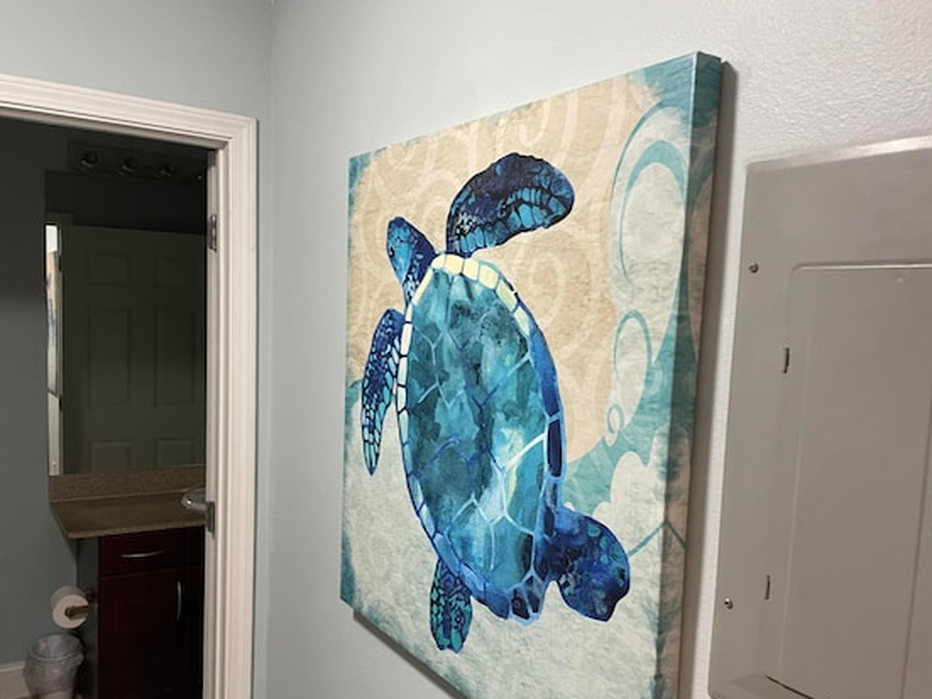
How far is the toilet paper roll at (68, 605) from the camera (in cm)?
298.4
